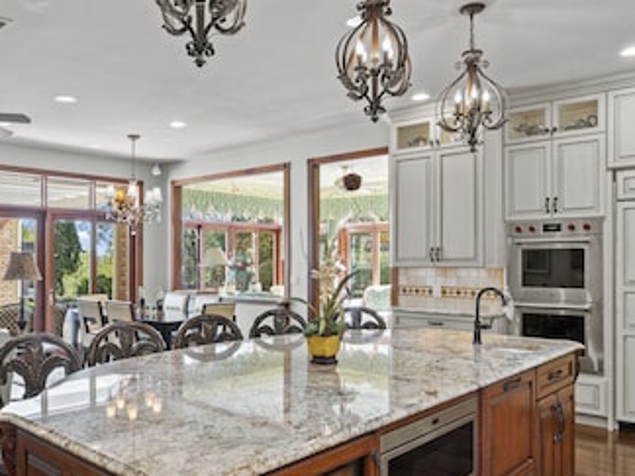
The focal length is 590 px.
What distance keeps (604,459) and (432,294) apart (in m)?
2.01

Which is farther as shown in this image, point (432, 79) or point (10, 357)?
point (432, 79)

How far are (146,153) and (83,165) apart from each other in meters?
0.89

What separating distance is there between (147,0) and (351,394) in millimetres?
2463

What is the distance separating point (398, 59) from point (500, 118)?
1.04m

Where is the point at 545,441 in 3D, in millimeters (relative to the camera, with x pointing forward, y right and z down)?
(3014, 1073, 989)

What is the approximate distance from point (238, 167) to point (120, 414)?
6.34 meters

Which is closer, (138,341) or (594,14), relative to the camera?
(138,341)

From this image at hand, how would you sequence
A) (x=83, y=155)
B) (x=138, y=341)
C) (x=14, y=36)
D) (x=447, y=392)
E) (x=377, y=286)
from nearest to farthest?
(x=447, y=392) → (x=138, y=341) → (x=14, y=36) → (x=83, y=155) → (x=377, y=286)

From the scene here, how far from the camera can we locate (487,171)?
5.42 meters

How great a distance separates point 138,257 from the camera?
27.6 ft

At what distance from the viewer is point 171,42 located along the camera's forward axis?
12.7ft

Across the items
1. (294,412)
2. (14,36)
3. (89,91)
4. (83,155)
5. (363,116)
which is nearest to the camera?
(294,412)

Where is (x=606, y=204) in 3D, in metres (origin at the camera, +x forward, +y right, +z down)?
(5.06, 2.21, -0.25)

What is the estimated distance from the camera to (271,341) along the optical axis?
3304mm

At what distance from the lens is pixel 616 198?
5062 millimetres

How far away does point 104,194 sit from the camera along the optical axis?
816 cm

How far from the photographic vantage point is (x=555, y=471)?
317 centimetres

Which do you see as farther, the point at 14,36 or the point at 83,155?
the point at 83,155

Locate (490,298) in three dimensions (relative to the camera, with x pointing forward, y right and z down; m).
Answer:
(5.46, 1.47, 0.54)

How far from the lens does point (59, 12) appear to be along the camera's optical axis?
10.7 ft

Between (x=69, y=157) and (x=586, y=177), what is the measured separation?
19.7ft

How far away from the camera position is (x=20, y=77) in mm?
4395
